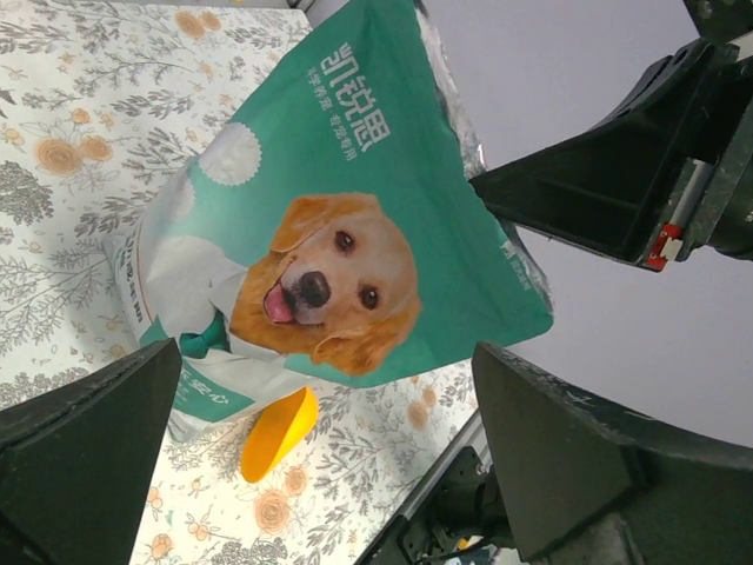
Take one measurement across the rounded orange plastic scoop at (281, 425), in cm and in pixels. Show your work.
True size ≈ 10.1 cm
Edges: (240, 467), (313, 394)
Size in pixels = √((313 - 240)² + (467 - 394)²) = 103 px
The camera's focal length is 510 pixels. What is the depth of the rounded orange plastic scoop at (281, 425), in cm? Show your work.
Distance from the camera = focal length · true size / size in pixels = 510 · 10.1 / 103 = 50.0 cm
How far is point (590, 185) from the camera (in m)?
0.244
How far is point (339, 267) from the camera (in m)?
0.306
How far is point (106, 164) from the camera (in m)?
0.526
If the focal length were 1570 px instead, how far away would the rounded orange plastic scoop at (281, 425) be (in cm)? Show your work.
Distance from the camera = focal length · true size / size in pixels = 1570 · 10.1 / 103 = 154.0 cm
